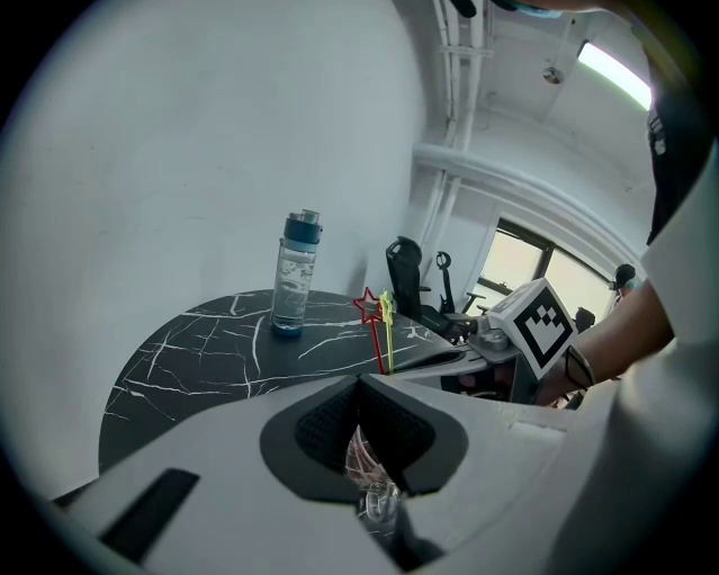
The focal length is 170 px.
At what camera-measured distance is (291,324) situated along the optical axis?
34.4 cm

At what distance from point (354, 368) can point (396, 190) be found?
164.5cm

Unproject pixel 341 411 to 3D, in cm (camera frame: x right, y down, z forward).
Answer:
(-1.0, 6.6, 7.9)

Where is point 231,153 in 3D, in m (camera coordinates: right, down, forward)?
(-0.352, -0.369, 0.328)

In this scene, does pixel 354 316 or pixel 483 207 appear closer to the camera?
pixel 354 316

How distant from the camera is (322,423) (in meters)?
0.064

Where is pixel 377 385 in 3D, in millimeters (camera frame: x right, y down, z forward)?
(10, 57, 90)

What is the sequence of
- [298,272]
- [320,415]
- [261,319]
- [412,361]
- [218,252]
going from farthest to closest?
[218,252]
[261,319]
[298,272]
[412,361]
[320,415]

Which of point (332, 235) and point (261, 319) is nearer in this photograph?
point (261, 319)

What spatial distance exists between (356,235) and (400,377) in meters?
1.117

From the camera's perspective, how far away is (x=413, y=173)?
5.651 ft

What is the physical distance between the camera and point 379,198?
49.67 inches

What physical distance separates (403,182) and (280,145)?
146.9 cm

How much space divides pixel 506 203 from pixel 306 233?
245.0 centimetres

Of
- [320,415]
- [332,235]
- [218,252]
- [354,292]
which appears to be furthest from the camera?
[354,292]

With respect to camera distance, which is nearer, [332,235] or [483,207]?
[332,235]

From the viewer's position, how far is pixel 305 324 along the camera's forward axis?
0.416 m

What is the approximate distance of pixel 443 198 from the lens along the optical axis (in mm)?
1753

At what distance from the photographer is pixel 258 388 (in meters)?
0.214

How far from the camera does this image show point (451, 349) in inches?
7.43

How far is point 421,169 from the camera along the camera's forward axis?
175.4 centimetres

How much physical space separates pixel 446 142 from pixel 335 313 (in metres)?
2.235

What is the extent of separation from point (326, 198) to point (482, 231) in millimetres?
1946
